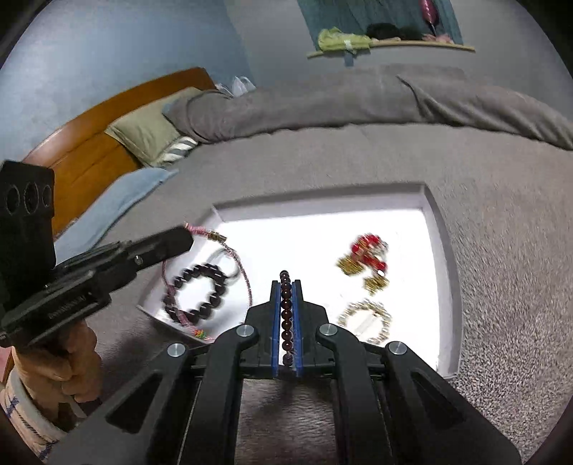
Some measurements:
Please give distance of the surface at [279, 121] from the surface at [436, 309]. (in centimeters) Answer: 68.7 centimeters
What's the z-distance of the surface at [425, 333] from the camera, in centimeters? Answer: 12.1 centimeters
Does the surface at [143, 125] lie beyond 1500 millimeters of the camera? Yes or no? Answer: no
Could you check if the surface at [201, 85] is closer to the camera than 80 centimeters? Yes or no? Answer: no
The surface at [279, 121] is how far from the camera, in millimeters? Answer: 654 millimeters
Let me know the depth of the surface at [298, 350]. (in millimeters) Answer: 72 millimeters
